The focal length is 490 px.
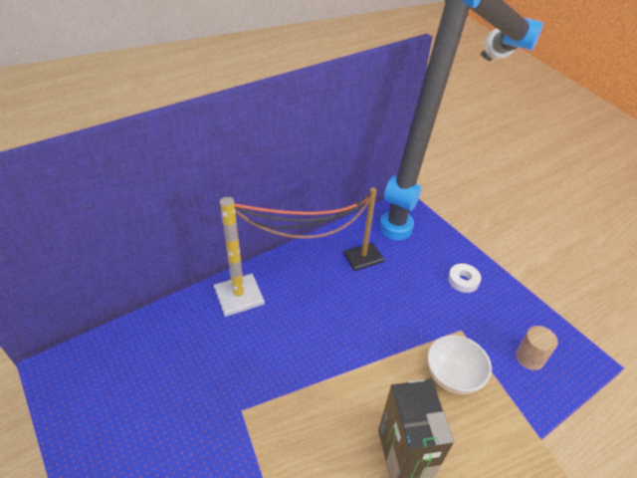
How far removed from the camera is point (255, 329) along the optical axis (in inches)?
40.54

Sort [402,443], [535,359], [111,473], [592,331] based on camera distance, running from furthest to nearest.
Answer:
[592,331] > [535,359] > [111,473] > [402,443]

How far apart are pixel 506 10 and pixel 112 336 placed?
41.59 inches

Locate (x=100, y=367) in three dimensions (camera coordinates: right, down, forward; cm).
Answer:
(-42.5, 25.1, 95.5)

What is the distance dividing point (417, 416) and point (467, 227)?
68.92 inches

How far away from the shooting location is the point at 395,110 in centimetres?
118.0

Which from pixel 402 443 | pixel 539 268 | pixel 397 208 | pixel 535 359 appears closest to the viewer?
pixel 402 443

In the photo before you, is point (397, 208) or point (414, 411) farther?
point (397, 208)

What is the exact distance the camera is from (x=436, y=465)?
2.509 feet

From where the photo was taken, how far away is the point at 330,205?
1.267 m

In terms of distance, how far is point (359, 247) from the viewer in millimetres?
1186

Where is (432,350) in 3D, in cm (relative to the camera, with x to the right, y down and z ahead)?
(22.3, 21.8, 96.3)

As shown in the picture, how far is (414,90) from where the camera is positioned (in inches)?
46.25

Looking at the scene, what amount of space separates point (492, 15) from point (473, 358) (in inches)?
27.55

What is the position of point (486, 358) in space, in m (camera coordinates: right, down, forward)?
(0.323, 0.231, 0.945)

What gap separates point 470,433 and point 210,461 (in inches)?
18.21

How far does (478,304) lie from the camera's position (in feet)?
3.595

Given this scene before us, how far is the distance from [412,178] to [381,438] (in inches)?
22.20

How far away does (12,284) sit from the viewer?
34.50 inches

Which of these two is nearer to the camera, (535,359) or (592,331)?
(535,359)

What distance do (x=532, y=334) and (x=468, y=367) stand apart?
0.141 metres

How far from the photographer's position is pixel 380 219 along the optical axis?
123.6 centimetres
